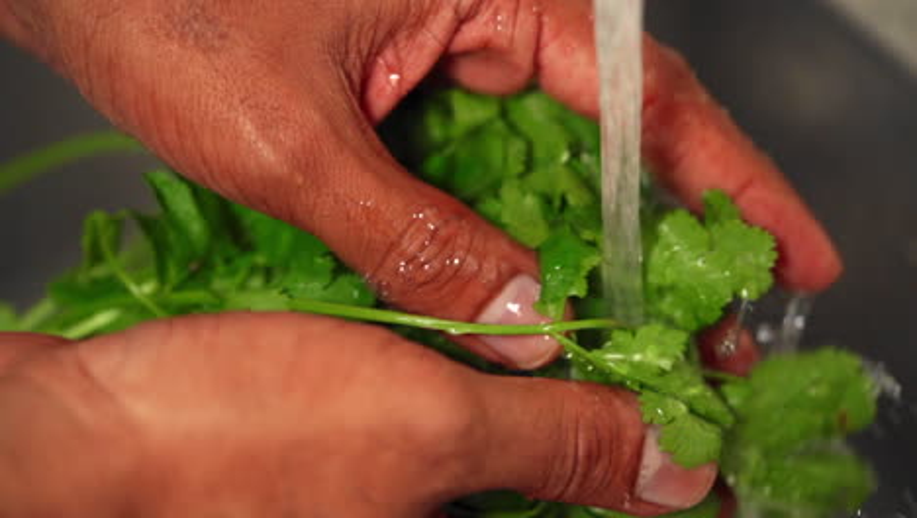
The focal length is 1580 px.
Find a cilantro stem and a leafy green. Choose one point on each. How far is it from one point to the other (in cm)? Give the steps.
Cilantro stem: at (445, 322), depth ≈ 29.9 cm
Leafy green: at (706, 263), depth ≈ 31.0 cm
Difference in the image plane ≈ 5.2 cm
Depth difference = 31.0 - 29.9 = 1.1 cm
Total distance = sqrt(difference in the image plane^2 + depth difference^2) = sqrt(5.2^2 + 1.1^2) = 5.3 cm
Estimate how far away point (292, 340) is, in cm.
26.0
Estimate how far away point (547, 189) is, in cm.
32.9
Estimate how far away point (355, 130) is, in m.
0.298
